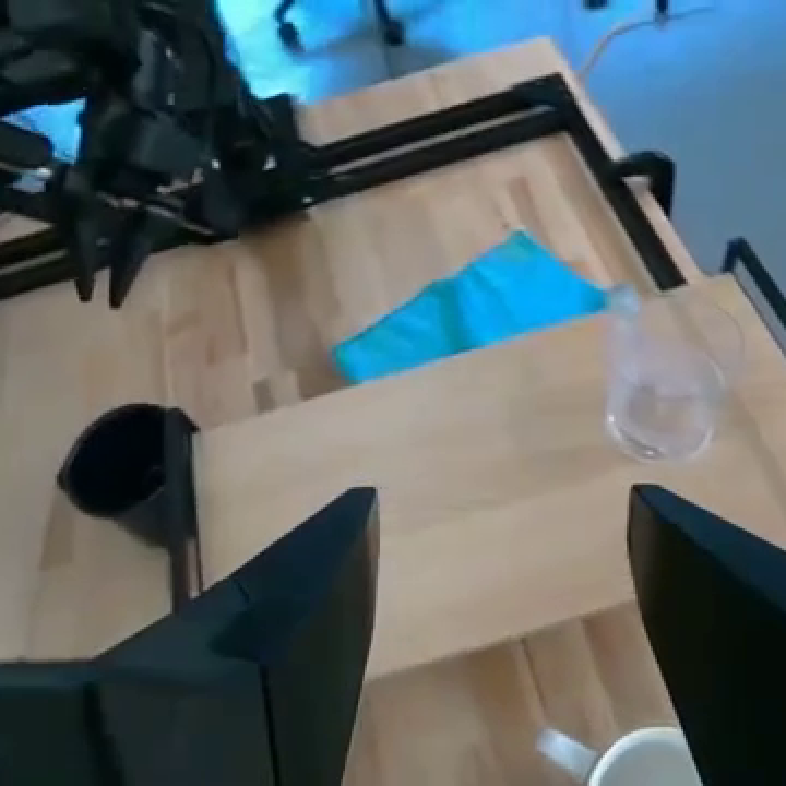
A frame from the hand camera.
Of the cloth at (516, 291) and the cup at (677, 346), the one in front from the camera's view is the cup.
